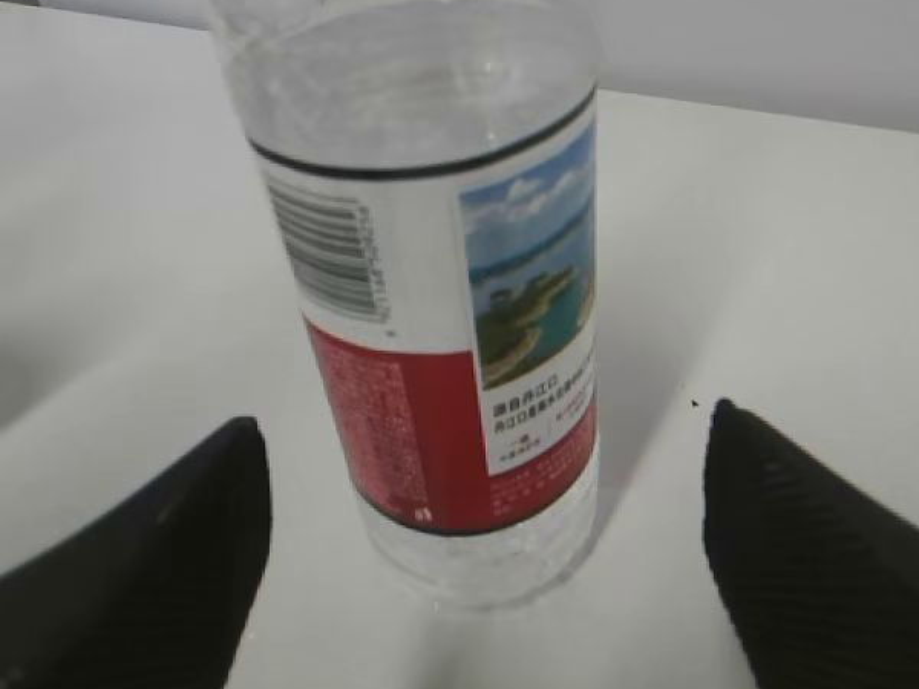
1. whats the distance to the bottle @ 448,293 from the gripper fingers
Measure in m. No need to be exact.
approx 0.03m
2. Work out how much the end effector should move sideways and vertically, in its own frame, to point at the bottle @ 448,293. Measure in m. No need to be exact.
0.01m left, 0.02m up
